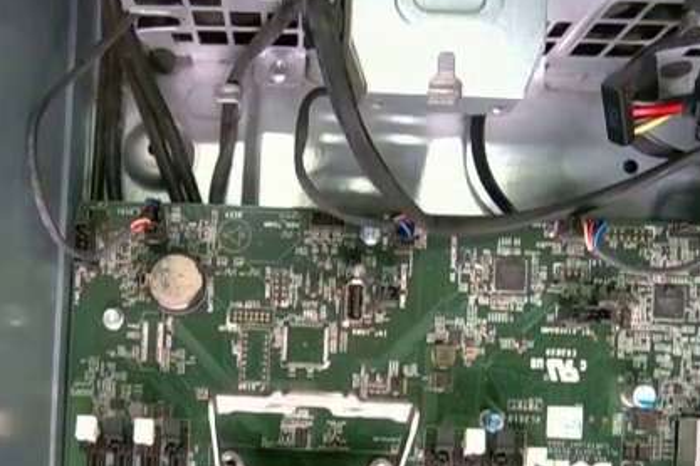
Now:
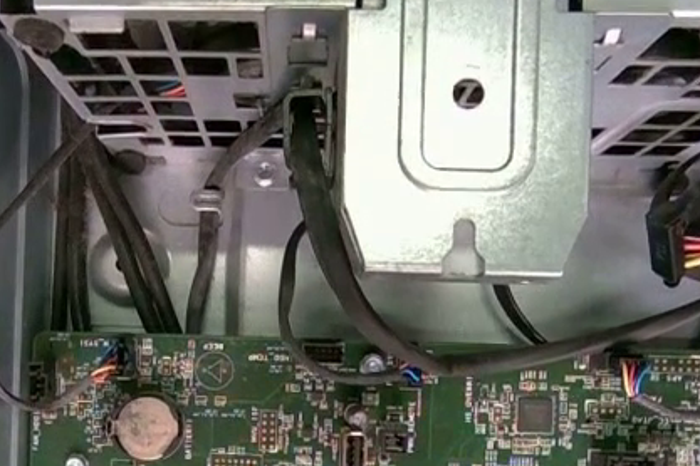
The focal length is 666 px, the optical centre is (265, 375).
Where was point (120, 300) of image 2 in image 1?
[151, 182]
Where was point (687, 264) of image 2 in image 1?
[636, 129]
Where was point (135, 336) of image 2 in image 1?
[165, 205]
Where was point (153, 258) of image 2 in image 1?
[181, 143]
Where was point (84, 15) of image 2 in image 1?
out of view
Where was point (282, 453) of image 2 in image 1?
[292, 307]
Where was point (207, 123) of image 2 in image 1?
[232, 15]
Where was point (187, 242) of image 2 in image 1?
[210, 134]
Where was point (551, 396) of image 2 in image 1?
[524, 260]
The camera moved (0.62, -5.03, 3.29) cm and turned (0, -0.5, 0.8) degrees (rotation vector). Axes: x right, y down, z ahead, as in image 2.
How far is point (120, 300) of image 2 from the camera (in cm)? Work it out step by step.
Match in image 1: (151, 182)
Lens distortion: small
With the camera's turn undone = (151, 182) rotated by (0, 0.5, -0.8) degrees = (154, 184)
Disparity in y = 184 − 300 = -116 px
Pixels from centre = 184 − 375 = -191 px
Depth = (focal length × move down − pixels from centre × move ahead) / disparity = (666 × (-5.03) − (-191) × 3.29) / (-116) = (-3349.98 − (-628.39)) / (-116) = -2721.59 / (-116) = 23.5 cm
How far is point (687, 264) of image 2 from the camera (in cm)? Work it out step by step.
Match in image 1: (636, 129)
Lens distortion: small
With the camera's turn undone = (636, 129) rotated by (0, 0.5, -0.8) degrees = (640, 123)
Disparity in y = 123 − 264 = -141 px
Pixels from centre = 123 − 375 = -252 px
Depth = (focal length × move down − pixels from centre × move ahead) / disparity = (666 × (-5.03) − (-252) × 3.29) / (-141) = (-3349.98 − (-829.08)) / (-141) = -2520.9 / (-141) = 17.9 cm
